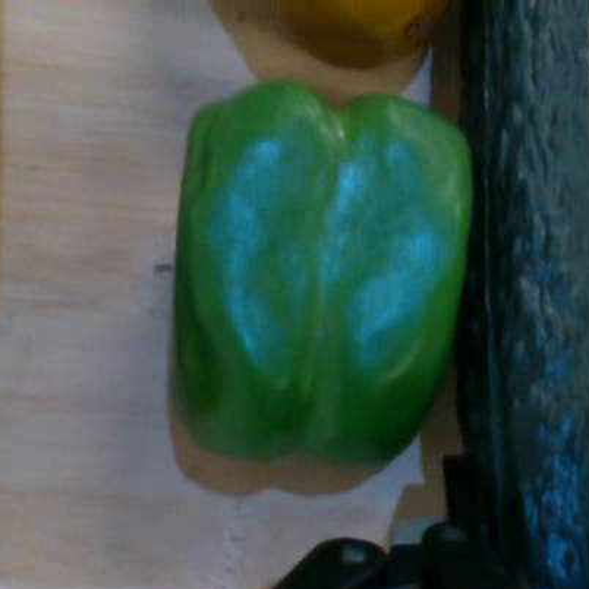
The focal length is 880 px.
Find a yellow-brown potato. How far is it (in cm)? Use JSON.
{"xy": [350, 28], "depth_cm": 22.0}
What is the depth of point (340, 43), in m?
0.231
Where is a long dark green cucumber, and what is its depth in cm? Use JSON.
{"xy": [539, 323], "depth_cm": 16.9}
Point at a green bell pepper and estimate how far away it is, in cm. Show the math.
Position in the image: (315, 270)
Edges: (298, 453), (336, 109)
Size in the image = √((336 - 298)² + (453 - 109)²) = 346 px
Physical size ≈ 7.4 cm
Depth = focal length · physical size / size in the image = 880 · 7.4 / 346 = 18.8 cm
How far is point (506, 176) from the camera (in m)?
0.182
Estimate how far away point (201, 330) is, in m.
0.180
